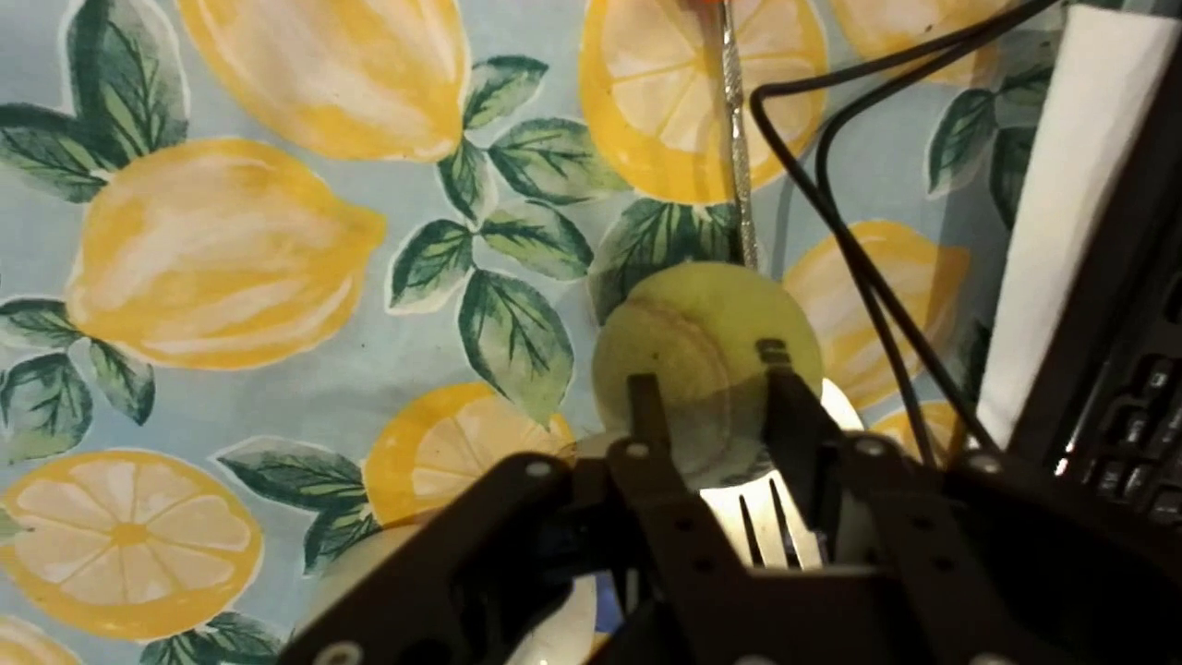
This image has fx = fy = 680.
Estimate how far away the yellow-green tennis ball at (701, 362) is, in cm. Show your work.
True size ~ 4.7 cm
Edges: (621, 304), (765, 409)
Size in the image = sqrt((765 - 621)**2 + (409 - 304)**2) = 178 px
Depth = focal length * true size / size in the image = 680 * 4.7 / 178 = 18.0 cm
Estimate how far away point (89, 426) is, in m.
0.210
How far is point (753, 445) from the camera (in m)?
0.168
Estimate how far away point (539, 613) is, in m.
0.118
